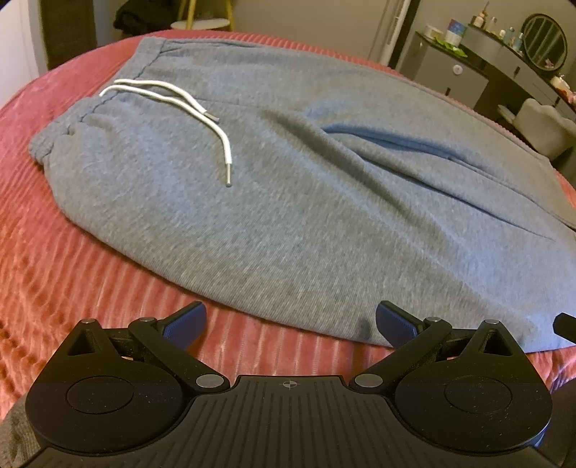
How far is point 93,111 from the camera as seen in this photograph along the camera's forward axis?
0.244 m

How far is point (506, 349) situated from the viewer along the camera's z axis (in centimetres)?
6.4

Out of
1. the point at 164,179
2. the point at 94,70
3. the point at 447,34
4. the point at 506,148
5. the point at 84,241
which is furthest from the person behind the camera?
the point at 447,34

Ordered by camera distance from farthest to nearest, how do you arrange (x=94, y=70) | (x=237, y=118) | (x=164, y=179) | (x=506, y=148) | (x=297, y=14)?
(x=297, y=14)
(x=506, y=148)
(x=94, y=70)
(x=237, y=118)
(x=164, y=179)

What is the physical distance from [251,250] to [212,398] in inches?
5.55

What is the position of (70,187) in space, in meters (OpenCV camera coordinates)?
(-0.204, -0.050, 0.185)

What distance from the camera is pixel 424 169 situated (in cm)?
29.7

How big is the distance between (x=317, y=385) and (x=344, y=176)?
22.3 centimetres

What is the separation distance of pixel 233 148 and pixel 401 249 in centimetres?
18.1

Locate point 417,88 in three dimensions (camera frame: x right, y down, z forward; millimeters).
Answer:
(275, -329, 464)

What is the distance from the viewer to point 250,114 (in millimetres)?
278

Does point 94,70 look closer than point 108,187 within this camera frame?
No

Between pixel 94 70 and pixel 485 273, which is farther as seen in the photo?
pixel 94 70

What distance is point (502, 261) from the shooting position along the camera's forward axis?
252 mm

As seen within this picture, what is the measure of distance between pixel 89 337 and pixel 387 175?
0.956 ft

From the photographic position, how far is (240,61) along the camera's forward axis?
36.2 cm

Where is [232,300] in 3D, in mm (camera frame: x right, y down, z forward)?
(-37, 38, 169)

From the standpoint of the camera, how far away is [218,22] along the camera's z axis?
46.95 inches

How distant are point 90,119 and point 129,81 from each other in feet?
0.266

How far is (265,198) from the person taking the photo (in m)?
0.220

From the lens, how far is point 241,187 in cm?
22.1

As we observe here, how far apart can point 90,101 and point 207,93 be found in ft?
0.546

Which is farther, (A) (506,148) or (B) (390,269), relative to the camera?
(A) (506,148)
